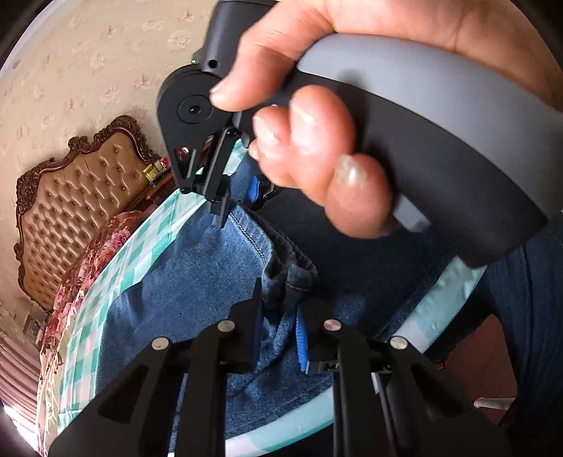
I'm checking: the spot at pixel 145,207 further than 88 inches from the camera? no
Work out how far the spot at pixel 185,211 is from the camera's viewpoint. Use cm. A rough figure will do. 37 centimeters.
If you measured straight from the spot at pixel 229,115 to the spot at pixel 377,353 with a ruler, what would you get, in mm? Best guess: 127 millimeters.
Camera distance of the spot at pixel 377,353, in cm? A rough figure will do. 6 centimeters or so.
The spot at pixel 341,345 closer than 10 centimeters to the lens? yes
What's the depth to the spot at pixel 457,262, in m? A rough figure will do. About 0.10 meters from the camera.
